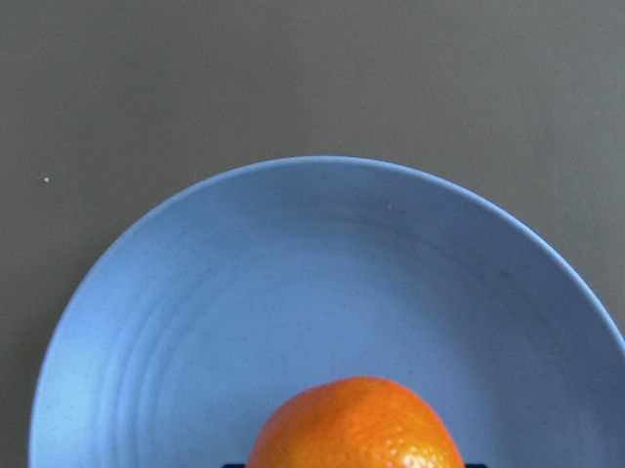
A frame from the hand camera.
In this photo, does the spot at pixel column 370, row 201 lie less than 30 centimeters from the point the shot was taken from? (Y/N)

Y

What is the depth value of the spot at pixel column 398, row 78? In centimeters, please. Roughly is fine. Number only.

19

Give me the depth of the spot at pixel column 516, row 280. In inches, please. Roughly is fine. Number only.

7

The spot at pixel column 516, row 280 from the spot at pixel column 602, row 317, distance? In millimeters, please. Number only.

29

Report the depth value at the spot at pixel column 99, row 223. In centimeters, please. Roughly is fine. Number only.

21

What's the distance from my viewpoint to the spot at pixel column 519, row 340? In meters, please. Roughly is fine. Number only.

0.17

